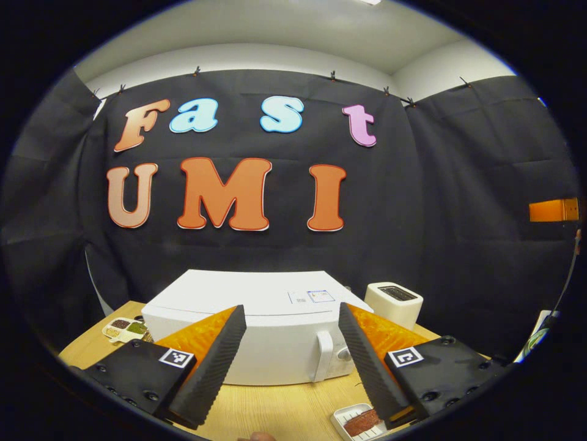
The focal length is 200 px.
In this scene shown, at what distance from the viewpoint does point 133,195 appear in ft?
2.024

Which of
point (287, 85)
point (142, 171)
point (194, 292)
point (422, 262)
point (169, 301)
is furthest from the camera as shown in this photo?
point (422, 262)

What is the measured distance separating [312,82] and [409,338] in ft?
3.743

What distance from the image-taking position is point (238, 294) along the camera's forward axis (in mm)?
355

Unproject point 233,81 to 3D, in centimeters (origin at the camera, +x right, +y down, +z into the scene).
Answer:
(-28.6, -78.4, 70.1)

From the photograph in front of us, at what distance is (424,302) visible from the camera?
806 millimetres

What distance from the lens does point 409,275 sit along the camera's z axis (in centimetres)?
86.9

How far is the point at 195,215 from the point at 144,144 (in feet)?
1.546

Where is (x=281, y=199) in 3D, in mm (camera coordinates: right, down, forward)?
(-46, -92, 748)

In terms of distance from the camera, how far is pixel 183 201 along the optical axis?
665mm

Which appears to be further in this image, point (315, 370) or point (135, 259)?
point (135, 259)

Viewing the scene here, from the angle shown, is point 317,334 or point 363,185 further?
point 363,185

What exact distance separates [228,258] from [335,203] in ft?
1.624

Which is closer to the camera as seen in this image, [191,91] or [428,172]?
[191,91]

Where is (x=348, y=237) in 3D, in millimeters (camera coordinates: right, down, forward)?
(237, 82, 819)

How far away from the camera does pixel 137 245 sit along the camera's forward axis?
629 millimetres

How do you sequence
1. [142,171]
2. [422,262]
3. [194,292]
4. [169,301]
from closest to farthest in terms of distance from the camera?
1. [169,301]
2. [194,292]
3. [142,171]
4. [422,262]

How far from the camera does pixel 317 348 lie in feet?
0.916

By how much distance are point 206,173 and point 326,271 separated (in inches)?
26.04

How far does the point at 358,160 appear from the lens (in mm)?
833

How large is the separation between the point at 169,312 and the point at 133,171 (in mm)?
736

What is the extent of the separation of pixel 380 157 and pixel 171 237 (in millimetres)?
1028

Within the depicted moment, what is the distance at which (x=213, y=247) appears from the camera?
0.694 meters
